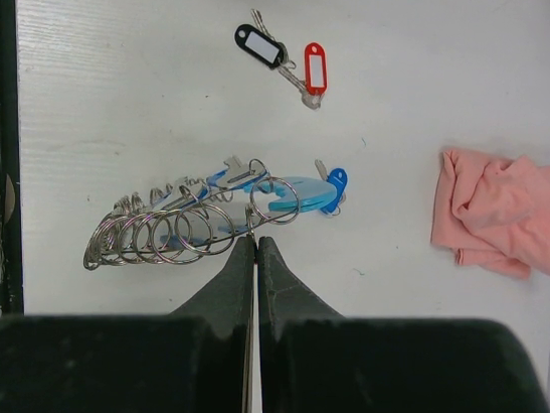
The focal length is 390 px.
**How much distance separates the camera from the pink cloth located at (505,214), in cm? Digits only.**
44

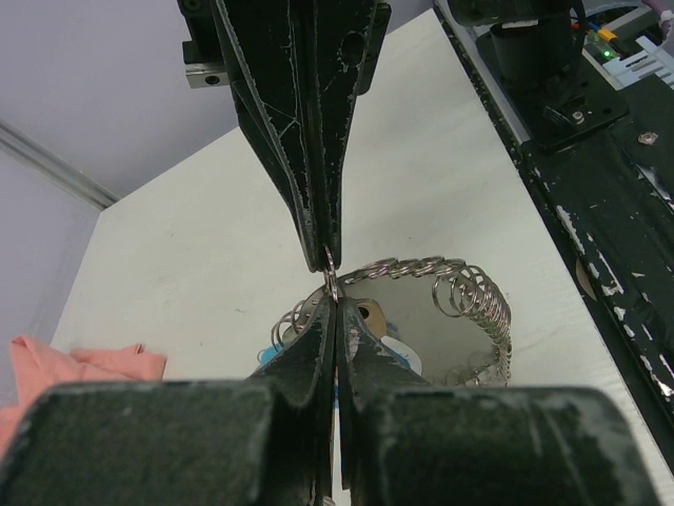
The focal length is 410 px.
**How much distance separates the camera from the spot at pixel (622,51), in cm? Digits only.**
36

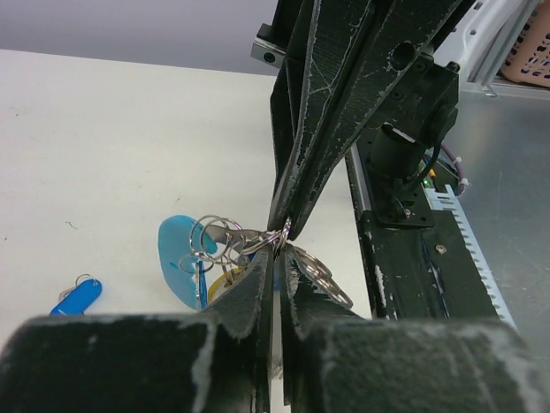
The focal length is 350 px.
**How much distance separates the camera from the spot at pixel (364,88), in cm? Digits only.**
12

